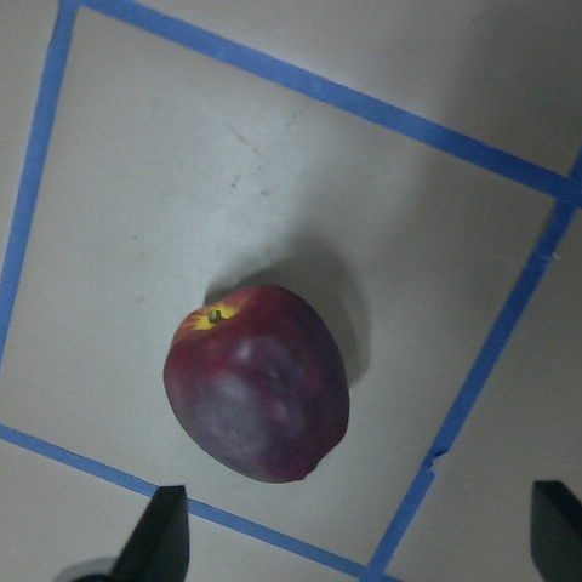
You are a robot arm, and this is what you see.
need width of the apple Answer: 7.4 centimetres, roughly.
From where this photo was taken, how far away is the apple? Answer: 22.6 centimetres or so.
